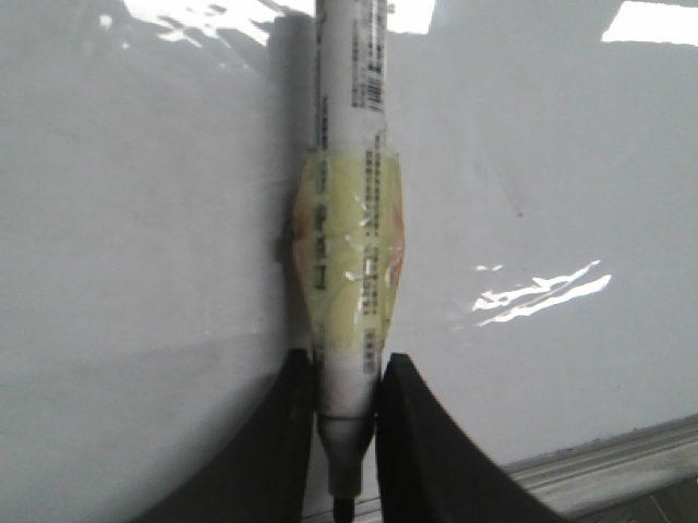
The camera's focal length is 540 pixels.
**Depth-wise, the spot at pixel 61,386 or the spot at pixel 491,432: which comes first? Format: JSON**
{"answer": "spot at pixel 61,386"}

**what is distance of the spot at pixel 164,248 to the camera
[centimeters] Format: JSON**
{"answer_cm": 12.5}

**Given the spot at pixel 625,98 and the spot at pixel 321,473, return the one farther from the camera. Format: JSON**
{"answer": "spot at pixel 625,98"}

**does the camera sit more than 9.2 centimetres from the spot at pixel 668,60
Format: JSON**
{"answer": true}

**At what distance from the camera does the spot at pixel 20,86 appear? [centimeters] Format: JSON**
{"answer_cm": 11.5}

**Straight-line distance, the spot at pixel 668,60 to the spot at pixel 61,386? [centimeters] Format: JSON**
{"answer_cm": 20.7}

